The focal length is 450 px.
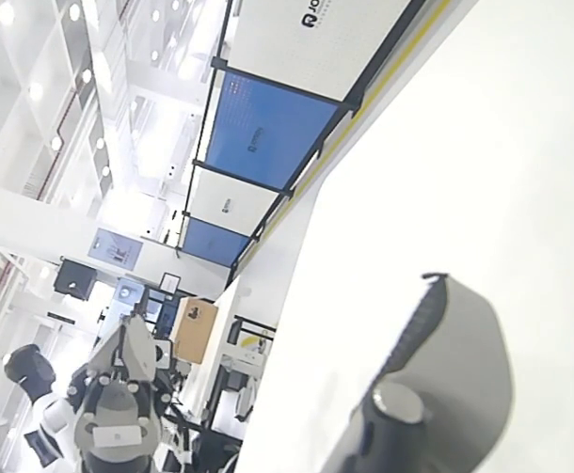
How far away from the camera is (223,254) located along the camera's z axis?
18.942 ft

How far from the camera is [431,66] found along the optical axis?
56.4cm

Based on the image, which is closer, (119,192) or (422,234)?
(422,234)

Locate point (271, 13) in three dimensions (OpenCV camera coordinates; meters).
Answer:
(-0.131, -1.343, 2.847)

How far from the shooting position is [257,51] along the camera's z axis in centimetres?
309.0

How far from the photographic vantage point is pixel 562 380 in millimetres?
233

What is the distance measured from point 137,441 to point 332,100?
10.868 ft

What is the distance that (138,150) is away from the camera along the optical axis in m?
7.359

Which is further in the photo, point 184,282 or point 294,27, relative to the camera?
point 184,282

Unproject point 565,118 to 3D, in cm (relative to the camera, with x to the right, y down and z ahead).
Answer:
(15.3, -6.4, 31.2)

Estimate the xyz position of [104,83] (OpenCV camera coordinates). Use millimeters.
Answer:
(-3096, -2636, 7080)

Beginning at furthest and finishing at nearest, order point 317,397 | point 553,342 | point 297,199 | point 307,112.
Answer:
1. point 297,199
2. point 307,112
3. point 317,397
4. point 553,342

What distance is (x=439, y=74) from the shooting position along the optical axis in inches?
20.79

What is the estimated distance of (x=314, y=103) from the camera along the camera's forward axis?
11.279ft

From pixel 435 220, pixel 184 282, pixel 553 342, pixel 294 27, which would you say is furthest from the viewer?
pixel 184 282

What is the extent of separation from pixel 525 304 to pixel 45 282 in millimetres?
7677

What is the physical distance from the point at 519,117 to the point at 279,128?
3.422 m

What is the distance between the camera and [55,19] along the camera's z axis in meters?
6.380

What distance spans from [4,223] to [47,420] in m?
4.606

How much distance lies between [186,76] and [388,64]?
5101mm

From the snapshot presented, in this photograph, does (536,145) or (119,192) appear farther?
(119,192)

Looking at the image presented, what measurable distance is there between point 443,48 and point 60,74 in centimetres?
799.3

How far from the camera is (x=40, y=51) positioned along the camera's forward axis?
6.284 m
